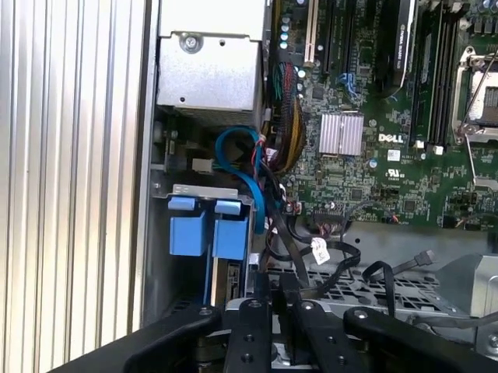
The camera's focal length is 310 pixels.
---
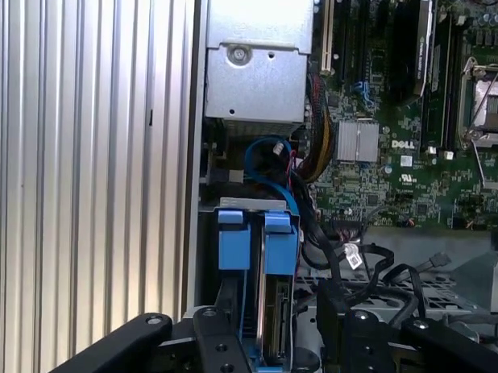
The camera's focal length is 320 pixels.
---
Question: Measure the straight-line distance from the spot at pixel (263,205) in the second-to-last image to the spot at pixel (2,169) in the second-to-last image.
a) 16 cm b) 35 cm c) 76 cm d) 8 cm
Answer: b

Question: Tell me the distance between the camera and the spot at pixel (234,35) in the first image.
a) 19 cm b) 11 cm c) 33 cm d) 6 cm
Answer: a

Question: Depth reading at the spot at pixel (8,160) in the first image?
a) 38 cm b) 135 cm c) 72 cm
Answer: a

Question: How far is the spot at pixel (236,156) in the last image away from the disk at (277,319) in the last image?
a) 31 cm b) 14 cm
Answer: b

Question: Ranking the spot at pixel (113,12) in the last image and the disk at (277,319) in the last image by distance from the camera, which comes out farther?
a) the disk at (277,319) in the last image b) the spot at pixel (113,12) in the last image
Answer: b

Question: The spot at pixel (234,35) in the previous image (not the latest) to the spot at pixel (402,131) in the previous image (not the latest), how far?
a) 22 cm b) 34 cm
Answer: a

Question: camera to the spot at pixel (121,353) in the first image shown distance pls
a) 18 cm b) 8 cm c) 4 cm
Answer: b

